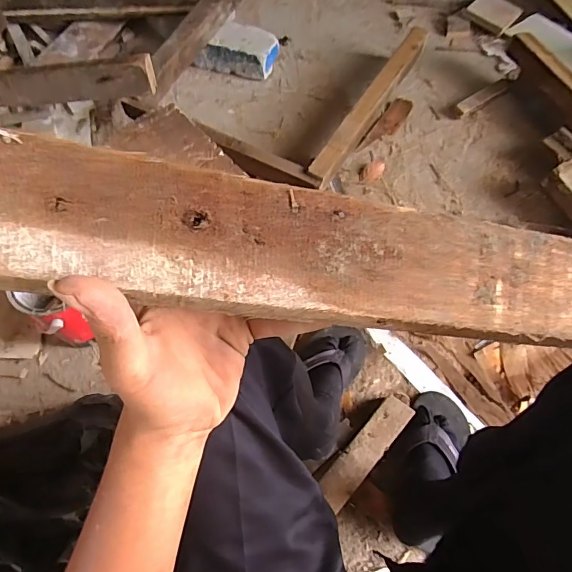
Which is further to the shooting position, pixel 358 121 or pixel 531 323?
pixel 358 121

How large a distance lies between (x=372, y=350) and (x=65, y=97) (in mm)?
786

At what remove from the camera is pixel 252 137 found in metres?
1.076

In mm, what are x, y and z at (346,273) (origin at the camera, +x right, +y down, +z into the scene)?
(28, -4, 210)

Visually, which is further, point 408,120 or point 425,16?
point 425,16

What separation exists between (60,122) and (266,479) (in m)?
1.101

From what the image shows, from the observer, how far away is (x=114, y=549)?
0.761 feet

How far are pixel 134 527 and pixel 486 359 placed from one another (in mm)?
763

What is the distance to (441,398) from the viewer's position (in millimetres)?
790

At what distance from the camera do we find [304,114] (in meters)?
1.116

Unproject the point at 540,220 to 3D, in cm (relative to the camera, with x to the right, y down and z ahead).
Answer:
(51.9, -12.3, 95.1)

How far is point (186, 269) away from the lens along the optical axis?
0.185 meters

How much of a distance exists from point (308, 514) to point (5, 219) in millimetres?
349

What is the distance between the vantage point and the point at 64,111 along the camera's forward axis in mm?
1109

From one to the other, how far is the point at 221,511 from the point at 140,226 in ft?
0.766

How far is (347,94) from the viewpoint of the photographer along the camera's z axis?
1.142 meters

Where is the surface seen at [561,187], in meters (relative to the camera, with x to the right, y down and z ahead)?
(0.549, -0.185, 0.943)

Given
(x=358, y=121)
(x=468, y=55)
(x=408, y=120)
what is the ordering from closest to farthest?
1. (x=358, y=121)
2. (x=408, y=120)
3. (x=468, y=55)

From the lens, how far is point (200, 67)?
120.0 centimetres

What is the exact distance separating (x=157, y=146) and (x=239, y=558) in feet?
2.288

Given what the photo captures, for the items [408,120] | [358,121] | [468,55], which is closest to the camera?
[358,121]

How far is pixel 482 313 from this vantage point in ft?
0.757

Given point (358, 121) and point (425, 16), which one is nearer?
point (358, 121)
